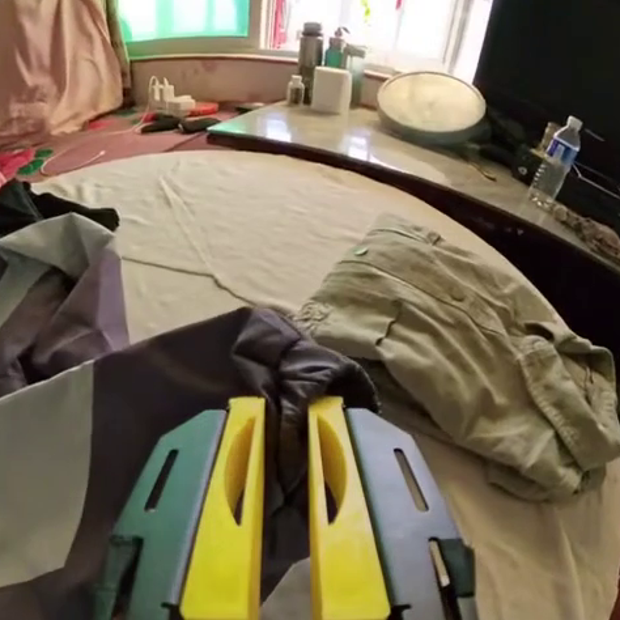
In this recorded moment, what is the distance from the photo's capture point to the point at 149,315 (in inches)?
17.67

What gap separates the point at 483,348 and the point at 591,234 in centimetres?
73.3

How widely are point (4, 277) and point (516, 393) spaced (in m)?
0.624

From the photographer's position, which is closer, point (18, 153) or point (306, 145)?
point (306, 145)

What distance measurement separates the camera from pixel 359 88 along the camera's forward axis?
1304mm

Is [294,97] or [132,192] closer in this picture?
[132,192]

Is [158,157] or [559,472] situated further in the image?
[158,157]

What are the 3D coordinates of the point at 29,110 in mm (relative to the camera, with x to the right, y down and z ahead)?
(-1213, -996, 1269)

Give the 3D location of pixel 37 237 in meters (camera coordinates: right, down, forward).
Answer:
(-0.320, -0.105, 0.368)

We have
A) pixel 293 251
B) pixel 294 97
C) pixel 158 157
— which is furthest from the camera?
pixel 294 97

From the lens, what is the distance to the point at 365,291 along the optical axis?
428mm

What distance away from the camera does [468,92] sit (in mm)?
1093

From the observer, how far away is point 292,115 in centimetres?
114.3

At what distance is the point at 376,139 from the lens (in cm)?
104.5

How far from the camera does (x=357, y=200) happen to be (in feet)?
2.490

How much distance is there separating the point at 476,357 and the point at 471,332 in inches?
1.24

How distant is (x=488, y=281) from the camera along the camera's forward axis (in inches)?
18.60

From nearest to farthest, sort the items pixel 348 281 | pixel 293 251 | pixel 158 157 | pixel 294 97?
pixel 348 281 → pixel 293 251 → pixel 158 157 → pixel 294 97

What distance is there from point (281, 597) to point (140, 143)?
139.2 cm

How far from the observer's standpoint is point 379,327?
38.5 cm

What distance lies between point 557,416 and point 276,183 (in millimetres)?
668

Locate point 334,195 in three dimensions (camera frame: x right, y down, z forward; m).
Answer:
(0.052, -0.240, 0.762)

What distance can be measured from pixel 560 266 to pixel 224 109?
1411 millimetres
